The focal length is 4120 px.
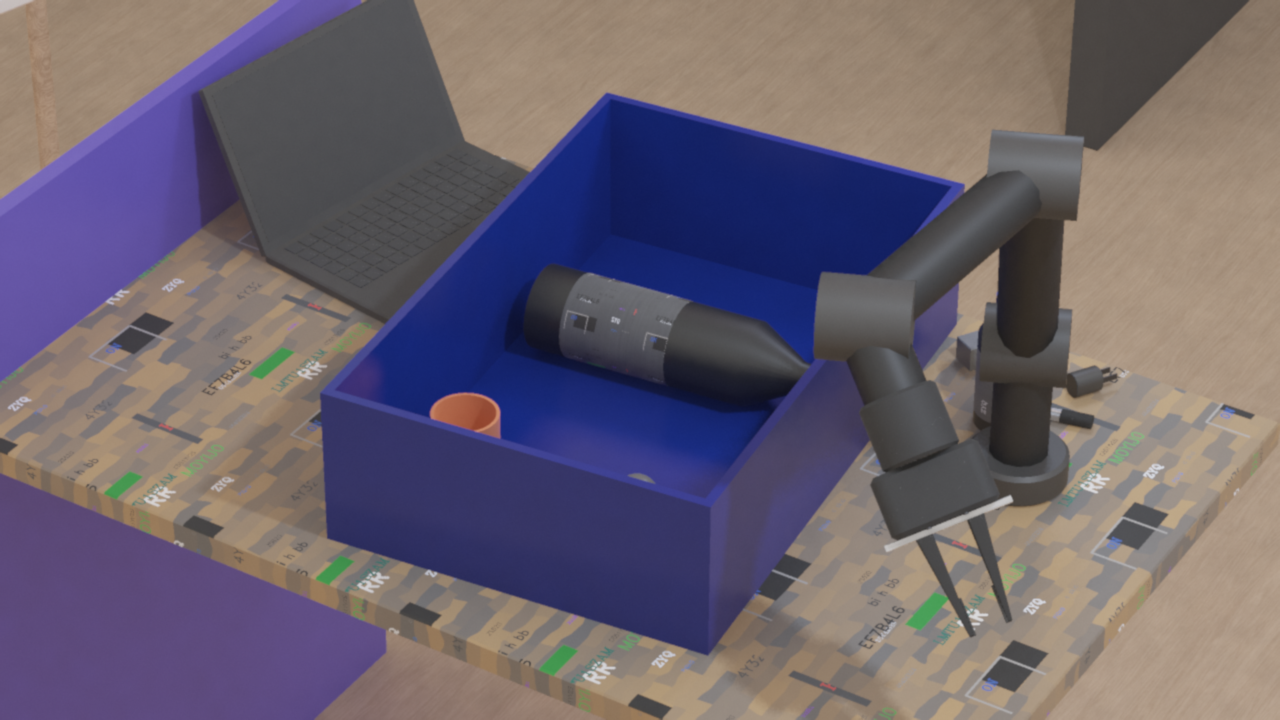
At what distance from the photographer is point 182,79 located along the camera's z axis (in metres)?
4.256

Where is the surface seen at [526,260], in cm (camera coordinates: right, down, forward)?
(-11.5, -10.0, 416.2)

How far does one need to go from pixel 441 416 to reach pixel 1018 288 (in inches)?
22.97

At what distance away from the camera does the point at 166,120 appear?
4.240 m

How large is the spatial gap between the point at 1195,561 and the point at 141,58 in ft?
6.204

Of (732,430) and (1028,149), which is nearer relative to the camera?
(1028,149)

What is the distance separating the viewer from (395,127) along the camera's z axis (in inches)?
174.05

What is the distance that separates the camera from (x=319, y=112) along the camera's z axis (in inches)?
171.27

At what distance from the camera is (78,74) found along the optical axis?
613.2cm

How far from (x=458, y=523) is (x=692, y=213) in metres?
0.592

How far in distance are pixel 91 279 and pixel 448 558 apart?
584mm

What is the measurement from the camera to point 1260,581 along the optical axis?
5138 millimetres

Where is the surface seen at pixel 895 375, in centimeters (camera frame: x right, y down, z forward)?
(21.9, 1.3, 353.0)

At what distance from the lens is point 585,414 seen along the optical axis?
4.082 meters

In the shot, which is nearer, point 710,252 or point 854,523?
point 854,523

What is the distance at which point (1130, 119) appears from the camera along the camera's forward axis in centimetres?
604.0

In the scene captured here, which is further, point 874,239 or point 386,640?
point 386,640
